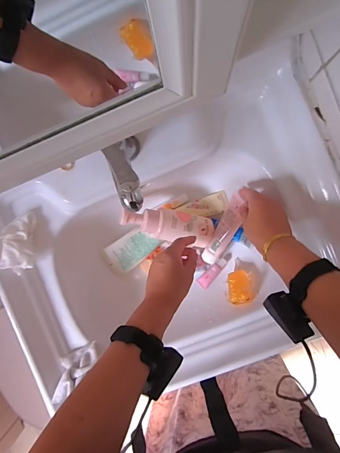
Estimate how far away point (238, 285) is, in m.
0.586
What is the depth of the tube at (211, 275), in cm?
63.9
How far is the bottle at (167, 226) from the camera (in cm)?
60.7
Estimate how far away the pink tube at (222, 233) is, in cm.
61.0
